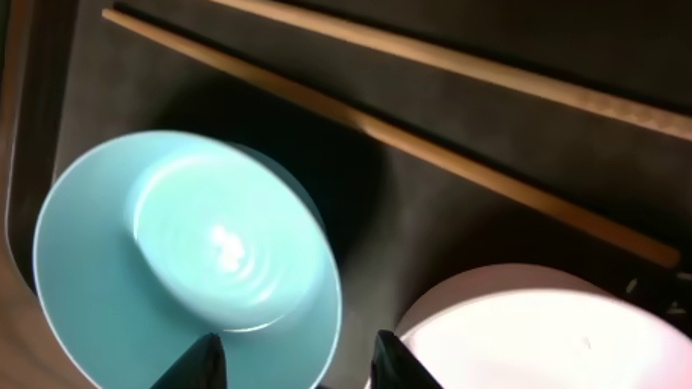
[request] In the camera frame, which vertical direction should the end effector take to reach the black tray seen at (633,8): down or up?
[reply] up
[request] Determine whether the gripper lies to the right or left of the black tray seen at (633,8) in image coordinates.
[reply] left
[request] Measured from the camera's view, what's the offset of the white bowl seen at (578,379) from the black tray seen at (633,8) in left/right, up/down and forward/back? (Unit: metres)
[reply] 0.000 m to the left; 0.138 m down; 0.031 m forward
